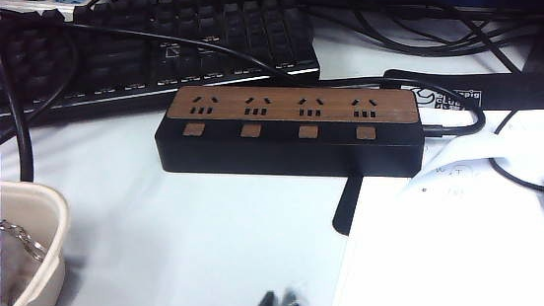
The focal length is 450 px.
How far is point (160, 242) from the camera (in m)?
0.289
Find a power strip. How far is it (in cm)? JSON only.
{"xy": [291, 131], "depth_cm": 32.6}
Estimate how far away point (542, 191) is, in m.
0.321
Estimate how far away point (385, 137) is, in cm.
32.1
